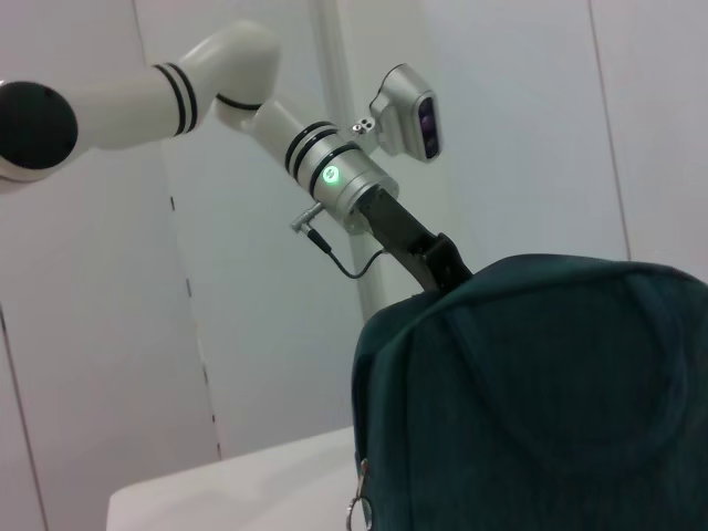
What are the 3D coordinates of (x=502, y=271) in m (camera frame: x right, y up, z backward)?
(0.076, -0.002, -0.360)

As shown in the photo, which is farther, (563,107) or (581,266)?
(563,107)

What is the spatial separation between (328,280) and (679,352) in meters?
1.06

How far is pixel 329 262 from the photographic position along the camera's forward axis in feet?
4.50

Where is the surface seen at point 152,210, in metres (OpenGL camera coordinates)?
(-0.410, 0.112, -1.318)

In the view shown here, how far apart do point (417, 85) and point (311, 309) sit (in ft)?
2.88

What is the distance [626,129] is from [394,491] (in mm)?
466

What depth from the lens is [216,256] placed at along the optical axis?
52.59 inches

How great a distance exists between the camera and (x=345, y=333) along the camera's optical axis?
54.61 inches

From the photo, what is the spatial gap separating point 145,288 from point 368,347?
1018 mm

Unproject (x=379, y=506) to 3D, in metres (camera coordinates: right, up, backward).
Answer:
(0.010, -0.132, -0.372)

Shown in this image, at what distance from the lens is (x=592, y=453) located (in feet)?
1.11

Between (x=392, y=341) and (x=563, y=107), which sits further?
(x=563, y=107)

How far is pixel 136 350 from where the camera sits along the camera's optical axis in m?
1.31

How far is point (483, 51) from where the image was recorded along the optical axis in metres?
0.86

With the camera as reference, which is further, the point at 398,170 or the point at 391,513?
the point at 398,170

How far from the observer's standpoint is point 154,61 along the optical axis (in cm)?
134.3

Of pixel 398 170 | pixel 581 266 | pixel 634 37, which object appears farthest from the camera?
pixel 398 170

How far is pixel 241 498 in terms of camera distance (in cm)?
64.5

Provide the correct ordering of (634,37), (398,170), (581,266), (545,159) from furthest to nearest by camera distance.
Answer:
(398,170), (545,159), (634,37), (581,266)

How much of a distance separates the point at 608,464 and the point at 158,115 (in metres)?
0.37

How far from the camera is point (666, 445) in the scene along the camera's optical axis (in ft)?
1.10

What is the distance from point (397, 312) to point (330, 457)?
377 mm
